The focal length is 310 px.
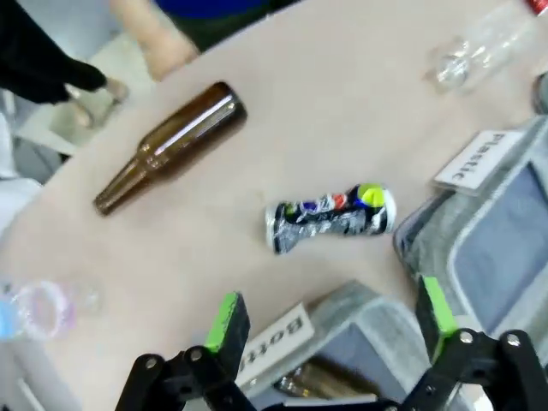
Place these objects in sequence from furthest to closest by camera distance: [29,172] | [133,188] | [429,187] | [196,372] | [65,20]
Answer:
[65,20] → [29,172] → [429,187] → [133,188] → [196,372]

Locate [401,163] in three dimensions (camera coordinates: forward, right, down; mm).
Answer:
(346, 151, -55)

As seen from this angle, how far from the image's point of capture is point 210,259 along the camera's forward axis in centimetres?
33.3

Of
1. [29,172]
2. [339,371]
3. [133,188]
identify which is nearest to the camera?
[339,371]

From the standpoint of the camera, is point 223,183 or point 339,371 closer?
point 339,371

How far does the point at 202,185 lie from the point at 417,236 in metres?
0.240

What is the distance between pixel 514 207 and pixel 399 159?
18.7 cm

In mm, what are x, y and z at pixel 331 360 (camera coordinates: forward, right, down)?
(283, 58, 150)

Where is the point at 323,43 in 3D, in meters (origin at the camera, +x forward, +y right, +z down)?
(0.364, 0.064, -0.219)

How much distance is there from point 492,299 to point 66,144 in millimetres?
1490

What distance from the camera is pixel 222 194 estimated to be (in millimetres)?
341

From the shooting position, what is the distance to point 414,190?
0.343 meters

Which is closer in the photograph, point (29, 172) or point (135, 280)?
point (135, 280)

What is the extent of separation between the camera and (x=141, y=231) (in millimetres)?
335

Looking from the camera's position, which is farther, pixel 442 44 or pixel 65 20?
pixel 65 20

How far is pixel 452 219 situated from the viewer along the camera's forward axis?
25.6cm

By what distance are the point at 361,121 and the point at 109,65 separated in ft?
4.369

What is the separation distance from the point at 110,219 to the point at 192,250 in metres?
0.110

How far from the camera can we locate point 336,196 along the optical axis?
0.316 metres

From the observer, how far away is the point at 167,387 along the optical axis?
8.6cm

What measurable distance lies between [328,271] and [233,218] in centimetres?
11.9

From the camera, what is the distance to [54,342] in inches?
12.51

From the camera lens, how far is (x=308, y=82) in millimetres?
357
